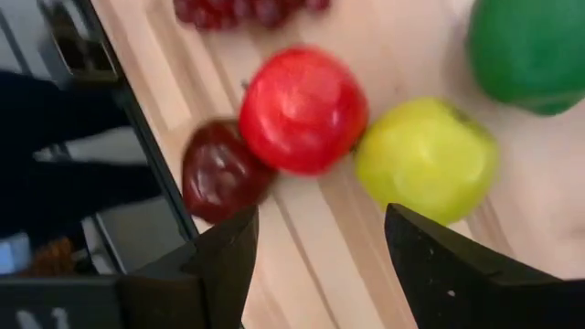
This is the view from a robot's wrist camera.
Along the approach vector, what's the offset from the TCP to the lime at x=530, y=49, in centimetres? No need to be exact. 5 centimetres
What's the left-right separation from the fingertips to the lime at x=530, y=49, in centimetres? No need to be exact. right 10 centimetres
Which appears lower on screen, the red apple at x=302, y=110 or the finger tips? the finger tips
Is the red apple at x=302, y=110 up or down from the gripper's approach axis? up
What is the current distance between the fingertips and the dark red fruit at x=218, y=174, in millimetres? 116 millimetres
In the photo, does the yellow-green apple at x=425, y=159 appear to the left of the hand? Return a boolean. false
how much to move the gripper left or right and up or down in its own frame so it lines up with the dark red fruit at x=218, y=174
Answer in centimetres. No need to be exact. left 6 centimetres; down 2 centimetres
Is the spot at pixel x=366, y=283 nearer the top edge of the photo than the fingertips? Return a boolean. false
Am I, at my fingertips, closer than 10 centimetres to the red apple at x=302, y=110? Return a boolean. true
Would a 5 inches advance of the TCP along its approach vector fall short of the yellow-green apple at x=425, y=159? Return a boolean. false
